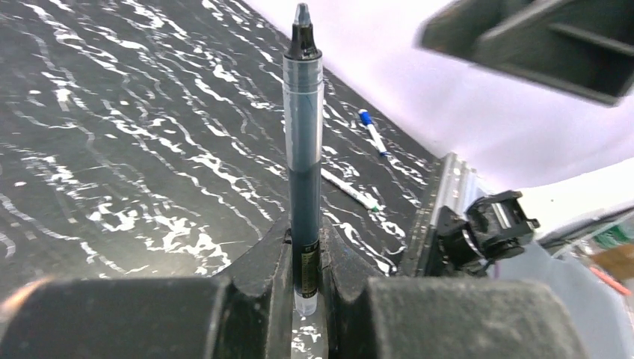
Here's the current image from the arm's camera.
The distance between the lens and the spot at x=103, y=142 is 14.8 inches.
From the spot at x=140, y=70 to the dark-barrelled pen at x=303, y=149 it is 18.7 inches.
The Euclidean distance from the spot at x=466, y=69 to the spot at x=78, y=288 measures 28.6 inches.
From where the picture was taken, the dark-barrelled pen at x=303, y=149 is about 3.3 inches away.
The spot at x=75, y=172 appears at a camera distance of 13.5 inches.
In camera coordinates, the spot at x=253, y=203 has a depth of 16.9 inches.
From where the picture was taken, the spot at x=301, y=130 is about 3.2 inches away.
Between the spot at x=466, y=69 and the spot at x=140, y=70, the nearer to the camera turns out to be the spot at x=140, y=70.
